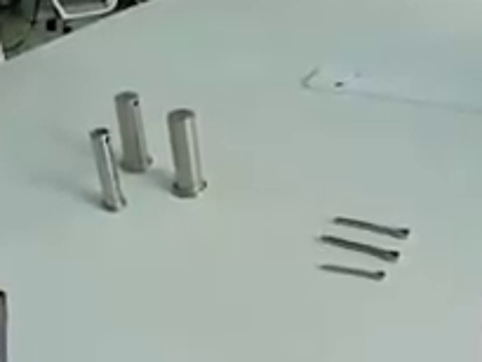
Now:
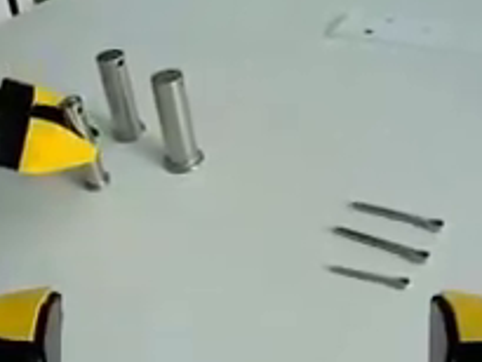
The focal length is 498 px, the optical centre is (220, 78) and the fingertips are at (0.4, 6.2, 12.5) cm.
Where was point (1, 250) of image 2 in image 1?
[29, 259]
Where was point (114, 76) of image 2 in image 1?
[128, 115]
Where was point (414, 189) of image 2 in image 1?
[391, 208]
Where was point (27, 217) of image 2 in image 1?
[50, 233]
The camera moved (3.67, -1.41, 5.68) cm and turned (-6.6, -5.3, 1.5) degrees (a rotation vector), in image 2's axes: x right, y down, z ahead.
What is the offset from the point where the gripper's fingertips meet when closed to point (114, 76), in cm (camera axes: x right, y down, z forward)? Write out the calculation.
Match in image 1: (128, 115)
Lens distortion: small
With the camera's turn undone = (128, 115) rotated by (6.6, 5.3, -1.5) degrees = (175, 59)
Shift in x = 175 - 114 = 61 px
Pixels from centre = 175 - 220 = -45 px
Depth = (focal length * move right - pixels from centre * move ahead) / shift = (498 * 3.67 - (-45) * 5.68) / 61 = (1827.66 - (-255.6)) / 61 = 2083.26 / 61 = 34.2 cm
Right of the camera = (x - centre x) * depth / focal length = (114 - 220) * 34.2 / 498 = -7.3 cm
Down from the camera = (y - centre y) * depth / focal length = (76 - 78) * 34.2 / 498 = -0.1 cm
Offset = (right, down, depth) - fingertips = (-7.3, -0.1, 34.2) - (0.4, 6.2, 12.5) = (-7.7, -6.3, 21.7) cm
Between the fingers? no
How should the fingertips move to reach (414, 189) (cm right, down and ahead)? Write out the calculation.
Match in image 1: (391, 208)
Lens distortion: large, but it has little effect on this depth
With the camera's turn undone = (391, 208) rotated by (6.6, 5.3, -1.5) degrees = (442, 147)
Shift in y = 147 - 189 = -42 px
Pixels from centre = 147 - 78 = 69 px
Depth = (focal length * move down - pixels from centre * move ahead) / shift = (498 * (-1.41) - 69 * 5.68) / (-42) = (-702.18 - 391.92) / (-42) = -1094.1 / (-42) = 26.0 cm
Right of the camera ≈ 10.9 cm
Down from the camera ≈ 6.2 cm
Offset = (right, down, depth) - fingertips = (10.9, 6.2, 26.0) - (0.4, 6.2, 12.5) = (10.5, 0.0, 13.5) cm
Between the fingers? no
